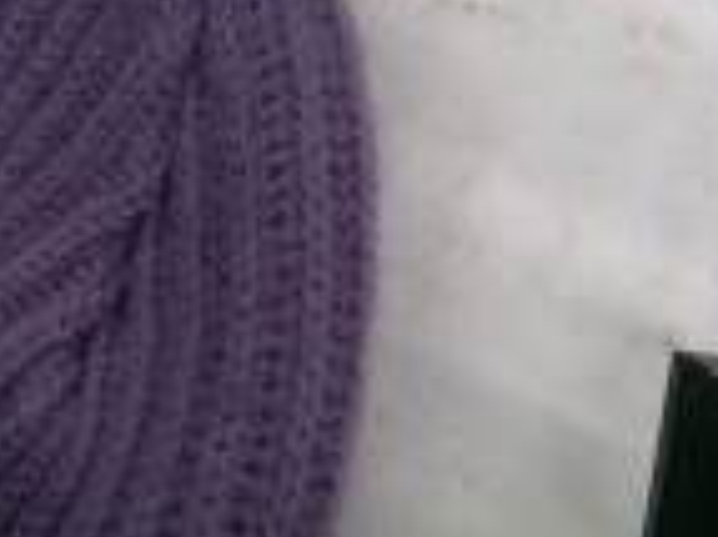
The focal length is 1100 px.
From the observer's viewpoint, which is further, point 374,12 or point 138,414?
point 374,12

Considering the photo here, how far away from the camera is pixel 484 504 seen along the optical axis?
0.12 metres

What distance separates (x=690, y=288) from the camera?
0.413 ft

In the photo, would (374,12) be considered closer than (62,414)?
No

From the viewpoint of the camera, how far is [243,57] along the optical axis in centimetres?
12.2

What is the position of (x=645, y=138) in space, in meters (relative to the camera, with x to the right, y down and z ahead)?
(0.031, -0.014, 0.133)

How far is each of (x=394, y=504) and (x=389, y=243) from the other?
30mm

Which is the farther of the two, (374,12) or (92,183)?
(374,12)

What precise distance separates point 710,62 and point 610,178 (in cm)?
1.7

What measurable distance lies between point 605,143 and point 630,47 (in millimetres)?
12

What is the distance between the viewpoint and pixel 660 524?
103 millimetres

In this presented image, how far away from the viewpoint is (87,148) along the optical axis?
0.394 feet

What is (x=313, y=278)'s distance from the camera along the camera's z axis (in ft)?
0.40

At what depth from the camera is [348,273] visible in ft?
0.40

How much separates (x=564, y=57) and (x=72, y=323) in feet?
0.21

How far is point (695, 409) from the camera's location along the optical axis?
0.308 ft

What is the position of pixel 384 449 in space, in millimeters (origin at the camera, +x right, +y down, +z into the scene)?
(2, 20, 122)

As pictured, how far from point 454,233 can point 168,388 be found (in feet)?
0.12

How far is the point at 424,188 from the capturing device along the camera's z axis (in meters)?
0.13

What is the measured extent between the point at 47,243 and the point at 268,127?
2.9cm

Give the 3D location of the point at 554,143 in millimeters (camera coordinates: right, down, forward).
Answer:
(21, -14, 133)
